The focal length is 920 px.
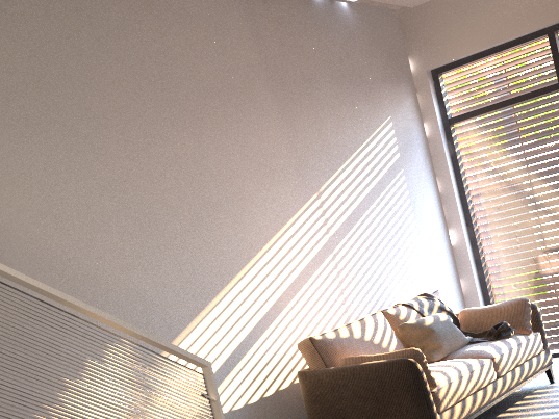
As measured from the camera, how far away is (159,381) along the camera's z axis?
403 cm

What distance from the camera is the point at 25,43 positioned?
5183mm

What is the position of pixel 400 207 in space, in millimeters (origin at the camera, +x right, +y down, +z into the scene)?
(1066, -7, 8441)

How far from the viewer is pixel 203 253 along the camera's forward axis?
6020mm

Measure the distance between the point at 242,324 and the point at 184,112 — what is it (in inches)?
57.6

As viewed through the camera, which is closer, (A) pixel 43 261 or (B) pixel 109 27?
(A) pixel 43 261

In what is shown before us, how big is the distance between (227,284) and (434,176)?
11.9 feet

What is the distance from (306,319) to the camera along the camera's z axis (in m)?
6.82

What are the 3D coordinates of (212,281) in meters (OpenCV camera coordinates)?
(-0.43, 0.47, 6.03)

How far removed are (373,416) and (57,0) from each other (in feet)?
10.5

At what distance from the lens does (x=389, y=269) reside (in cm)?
803

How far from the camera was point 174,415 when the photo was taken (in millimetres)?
4054

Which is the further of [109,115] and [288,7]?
[288,7]

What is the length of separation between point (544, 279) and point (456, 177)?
127cm

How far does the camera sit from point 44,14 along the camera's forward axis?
5361 millimetres

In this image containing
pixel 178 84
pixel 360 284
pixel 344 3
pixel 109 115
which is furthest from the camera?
pixel 344 3

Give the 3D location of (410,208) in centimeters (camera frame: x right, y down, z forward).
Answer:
(118, 0, 860)

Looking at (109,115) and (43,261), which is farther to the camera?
(109,115)

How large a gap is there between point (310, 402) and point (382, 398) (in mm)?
546

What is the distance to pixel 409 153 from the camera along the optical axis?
29.0 ft

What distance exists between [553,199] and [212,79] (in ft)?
12.4

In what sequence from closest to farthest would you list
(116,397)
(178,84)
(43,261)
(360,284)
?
1. (116,397)
2. (43,261)
3. (178,84)
4. (360,284)

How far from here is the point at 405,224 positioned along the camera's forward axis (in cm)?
845
